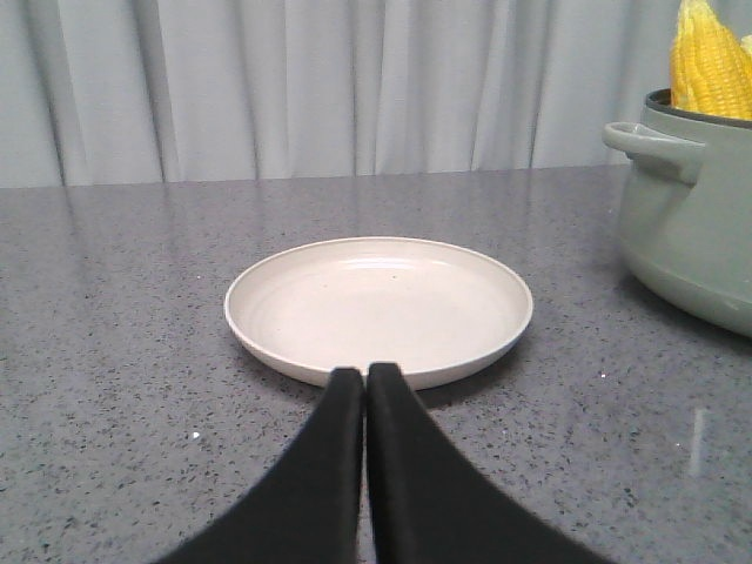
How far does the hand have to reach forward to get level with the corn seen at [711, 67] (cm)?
30.4
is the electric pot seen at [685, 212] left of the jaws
No
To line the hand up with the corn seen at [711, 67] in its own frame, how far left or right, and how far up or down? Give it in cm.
right by 23.6 / up by 4.7
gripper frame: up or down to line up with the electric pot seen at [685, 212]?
down
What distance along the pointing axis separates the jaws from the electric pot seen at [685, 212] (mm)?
241
